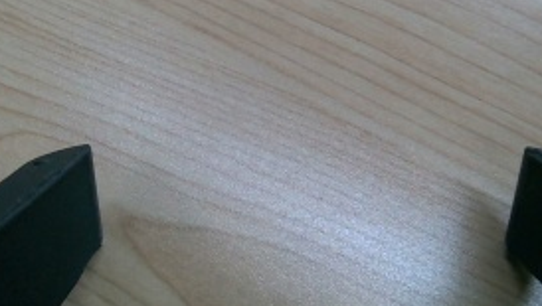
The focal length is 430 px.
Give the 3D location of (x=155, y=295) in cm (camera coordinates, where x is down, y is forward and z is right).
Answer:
(3.1, 9.3, -2.5)

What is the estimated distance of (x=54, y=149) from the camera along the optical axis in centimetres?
10.5

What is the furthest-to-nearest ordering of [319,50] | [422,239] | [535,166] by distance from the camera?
1. [319,50]
2. [422,239]
3. [535,166]

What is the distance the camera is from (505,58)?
0.12 m

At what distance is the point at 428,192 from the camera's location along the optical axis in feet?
0.34

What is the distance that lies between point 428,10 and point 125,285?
11.1 cm

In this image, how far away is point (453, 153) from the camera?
0.11 metres

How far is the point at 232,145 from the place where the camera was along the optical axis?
0.11m

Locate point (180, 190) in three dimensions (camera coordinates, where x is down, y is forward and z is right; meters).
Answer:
(0.009, 0.103, -0.022)

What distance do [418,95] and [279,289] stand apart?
0.203ft

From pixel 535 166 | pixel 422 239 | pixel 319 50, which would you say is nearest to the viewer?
pixel 535 166

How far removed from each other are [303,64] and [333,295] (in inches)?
2.38

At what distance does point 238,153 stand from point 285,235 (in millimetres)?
24

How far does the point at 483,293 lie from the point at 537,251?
0.063 feet

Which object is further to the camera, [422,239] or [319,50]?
[319,50]

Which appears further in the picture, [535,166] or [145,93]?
[145,93]

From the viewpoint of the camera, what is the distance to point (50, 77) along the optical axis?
0.375 ft

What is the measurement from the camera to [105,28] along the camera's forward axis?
0.399 ft

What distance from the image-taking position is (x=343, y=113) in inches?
4.41

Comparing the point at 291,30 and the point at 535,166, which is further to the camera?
the point at 291,30

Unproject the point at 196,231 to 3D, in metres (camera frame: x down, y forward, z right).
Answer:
(0.018, 0.099, -0.017)

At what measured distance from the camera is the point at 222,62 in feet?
0.39

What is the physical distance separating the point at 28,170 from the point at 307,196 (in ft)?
0.19
